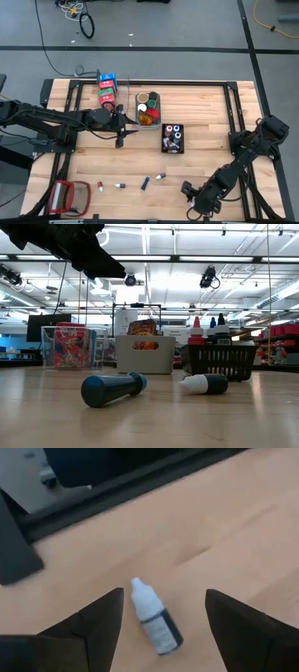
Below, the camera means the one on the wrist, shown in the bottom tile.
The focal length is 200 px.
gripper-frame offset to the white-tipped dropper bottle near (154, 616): 0.8 cm to the left / 1.8 cm down / 0.5 cm forward
